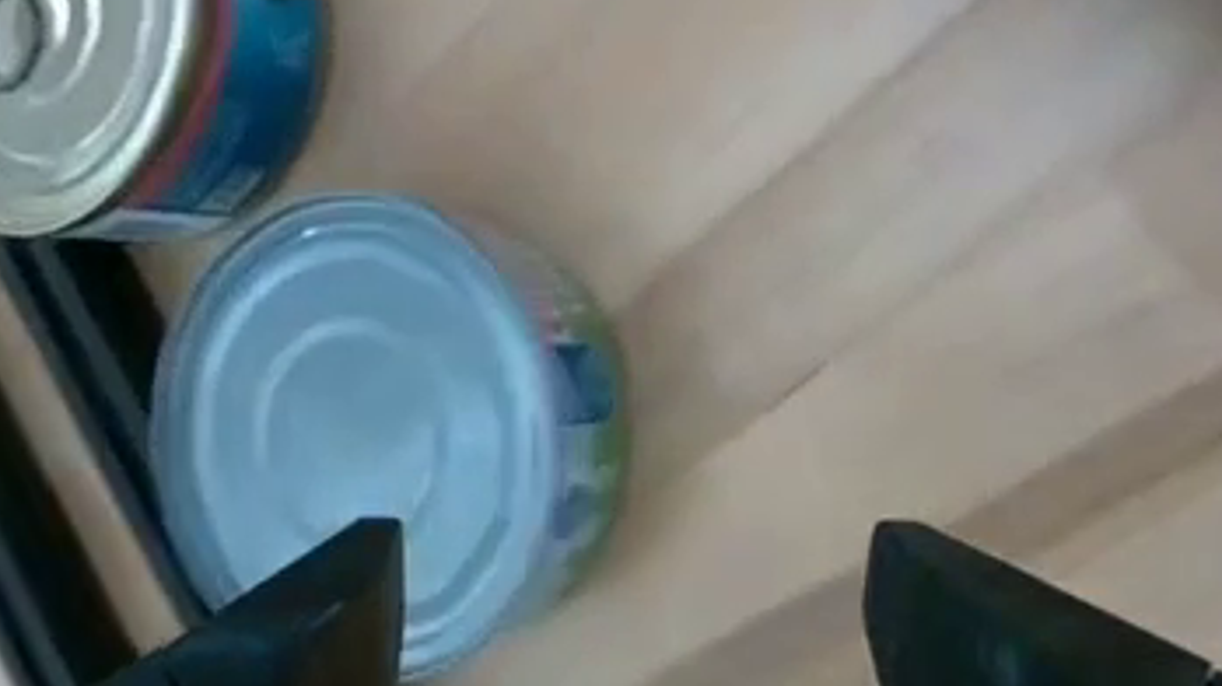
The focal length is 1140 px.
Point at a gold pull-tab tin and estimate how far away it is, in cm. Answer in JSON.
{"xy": [61, 15], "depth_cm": 21.2}
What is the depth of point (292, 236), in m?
0.20
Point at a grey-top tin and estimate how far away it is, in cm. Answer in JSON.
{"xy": [376, 428], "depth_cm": 18.6}
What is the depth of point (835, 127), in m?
0.19
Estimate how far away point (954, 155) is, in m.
0.18
